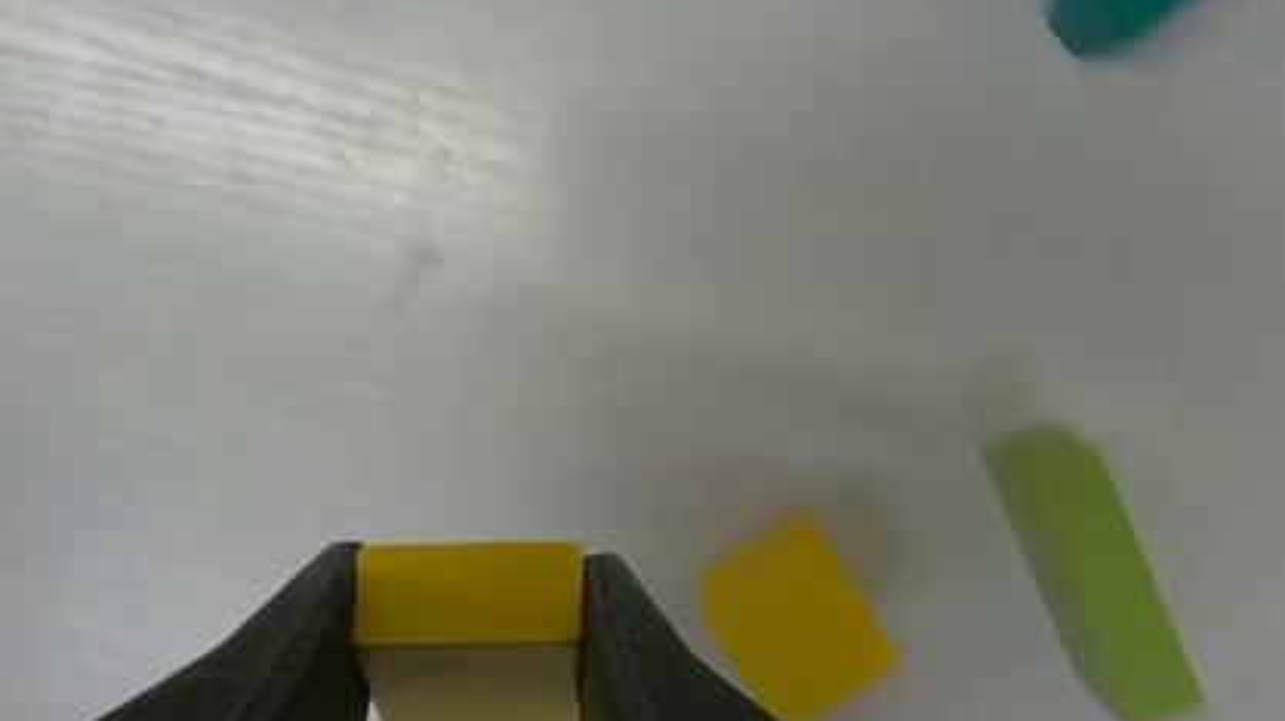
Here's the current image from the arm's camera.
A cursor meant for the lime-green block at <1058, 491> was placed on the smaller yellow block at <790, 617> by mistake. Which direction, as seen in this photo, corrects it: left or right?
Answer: right
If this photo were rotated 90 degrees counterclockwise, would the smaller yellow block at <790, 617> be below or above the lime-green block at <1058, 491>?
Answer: below
